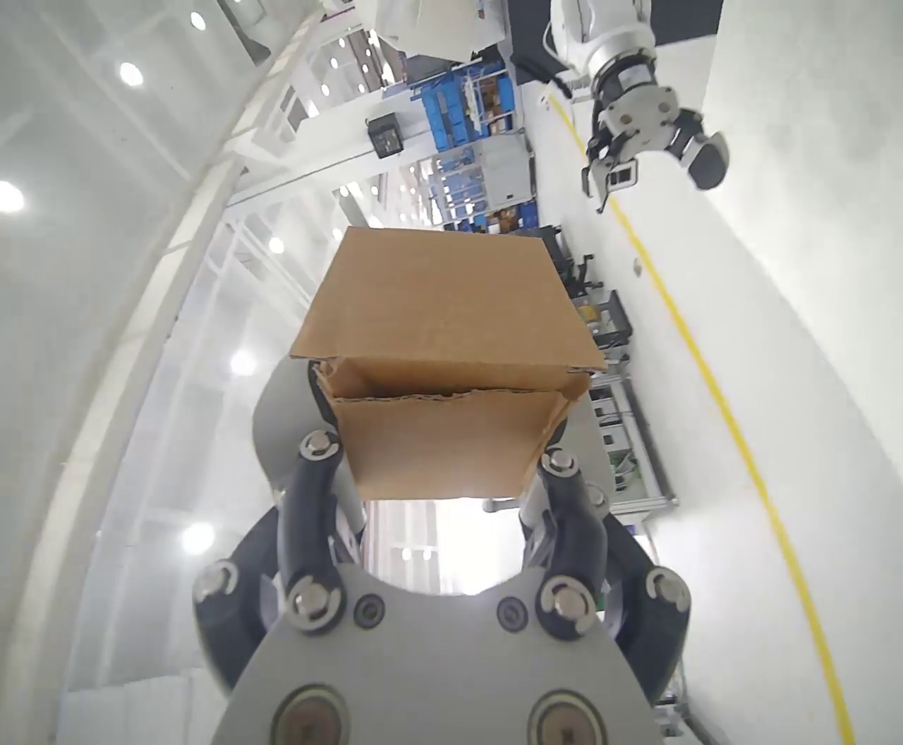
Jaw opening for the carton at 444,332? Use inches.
3.0in.
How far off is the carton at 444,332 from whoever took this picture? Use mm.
94mm.
